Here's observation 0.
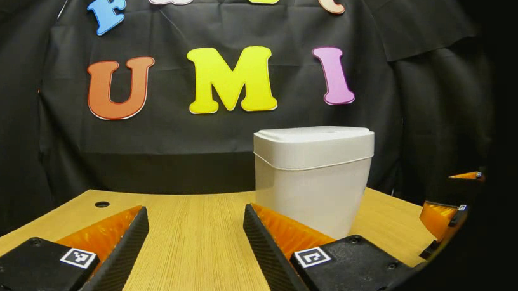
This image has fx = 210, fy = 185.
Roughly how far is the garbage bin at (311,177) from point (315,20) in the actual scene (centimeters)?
87.8 cm.

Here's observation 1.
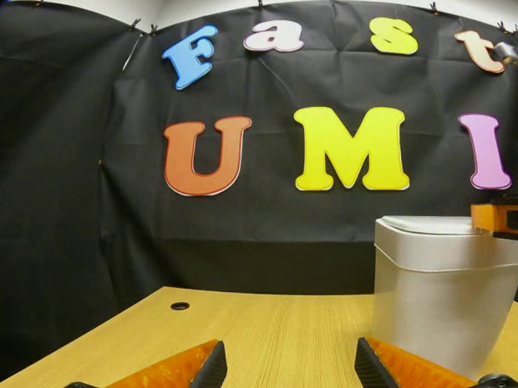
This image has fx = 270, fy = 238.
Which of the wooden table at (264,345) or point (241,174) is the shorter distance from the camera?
The wooden table at (264,345).

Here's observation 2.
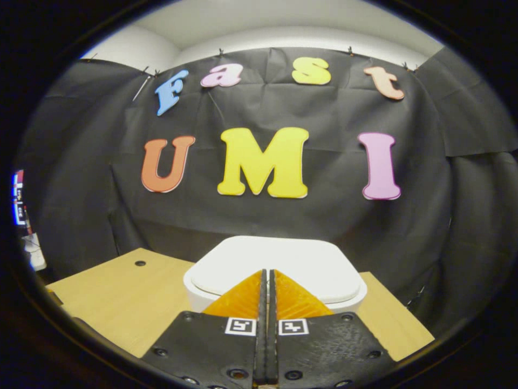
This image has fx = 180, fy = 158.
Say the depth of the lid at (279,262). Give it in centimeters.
20.4 cm.

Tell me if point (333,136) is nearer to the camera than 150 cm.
Yes.

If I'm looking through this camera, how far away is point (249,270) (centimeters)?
18.1 cm.

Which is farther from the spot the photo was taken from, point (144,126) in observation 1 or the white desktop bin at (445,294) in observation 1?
Point (144,126) in observation 1.

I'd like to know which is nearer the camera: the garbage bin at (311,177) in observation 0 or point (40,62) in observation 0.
The garbage bin at (311,177) in observation 0.

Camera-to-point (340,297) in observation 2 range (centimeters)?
12.4 cm.

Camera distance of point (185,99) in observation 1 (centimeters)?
87.1 cm.

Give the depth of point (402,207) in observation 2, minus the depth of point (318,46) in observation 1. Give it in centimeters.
-27.8 cm.

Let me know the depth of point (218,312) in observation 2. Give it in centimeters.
7.7 cm.

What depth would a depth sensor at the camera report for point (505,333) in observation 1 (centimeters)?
29.7 cm.

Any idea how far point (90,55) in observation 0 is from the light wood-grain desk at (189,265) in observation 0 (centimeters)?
93.9 cm.

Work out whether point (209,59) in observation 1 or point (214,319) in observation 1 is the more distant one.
Point (209,59) in observation 1.

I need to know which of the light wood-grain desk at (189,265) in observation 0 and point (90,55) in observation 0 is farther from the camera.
Point (90,55) in observation 0.

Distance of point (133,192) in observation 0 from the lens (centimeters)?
66.0 cm.

